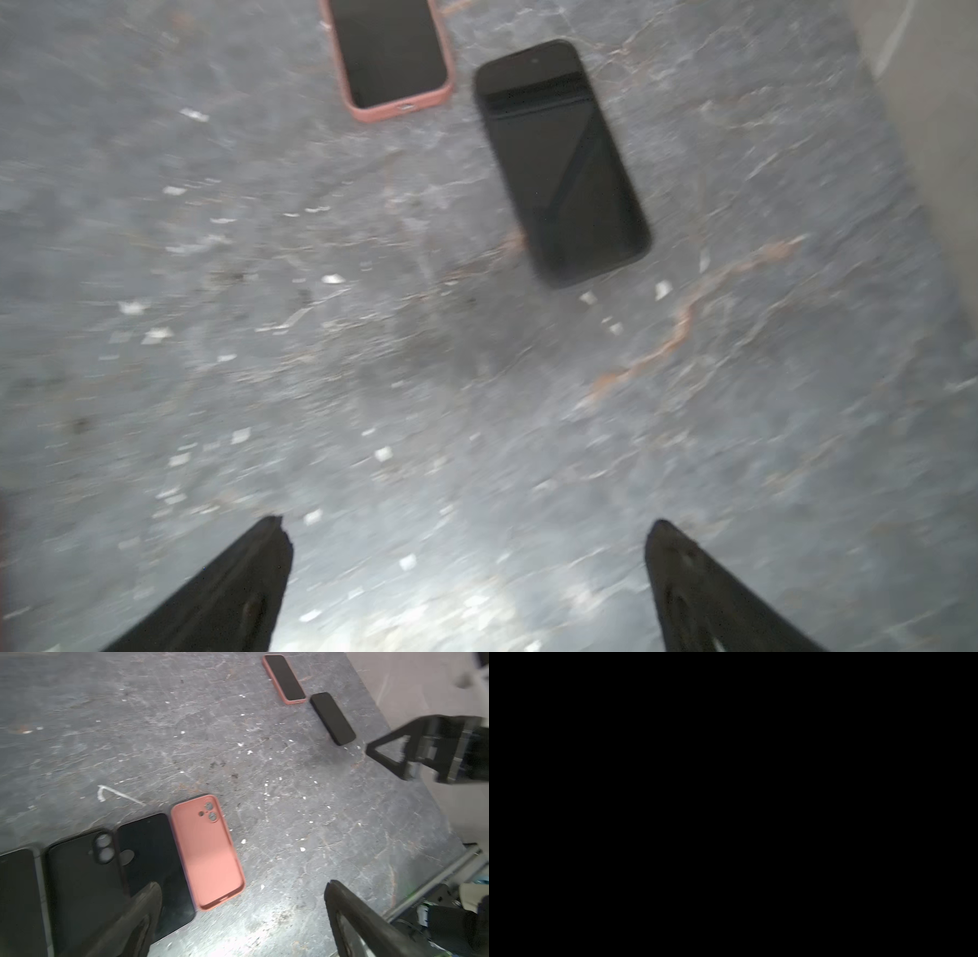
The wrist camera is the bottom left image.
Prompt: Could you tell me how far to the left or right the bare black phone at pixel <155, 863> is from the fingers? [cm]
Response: 12.3 to the left

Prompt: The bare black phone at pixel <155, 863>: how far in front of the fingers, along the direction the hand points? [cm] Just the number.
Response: 11.2

